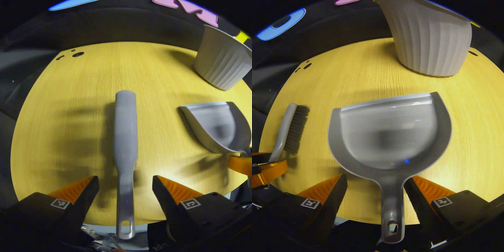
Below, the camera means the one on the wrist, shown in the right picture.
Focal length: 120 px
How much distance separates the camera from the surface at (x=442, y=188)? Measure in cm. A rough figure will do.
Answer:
9 centimetres or so.
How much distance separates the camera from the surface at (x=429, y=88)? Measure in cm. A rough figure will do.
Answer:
23 centimetres or so.
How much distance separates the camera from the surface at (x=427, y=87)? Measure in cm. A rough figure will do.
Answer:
23 centimetres or so.
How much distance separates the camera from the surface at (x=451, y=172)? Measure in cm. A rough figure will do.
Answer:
16 centimetres or so.
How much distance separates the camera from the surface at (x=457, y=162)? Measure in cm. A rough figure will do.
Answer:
16 centimetres or so.
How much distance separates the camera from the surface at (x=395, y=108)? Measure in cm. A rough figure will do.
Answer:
21 centimetres or so.
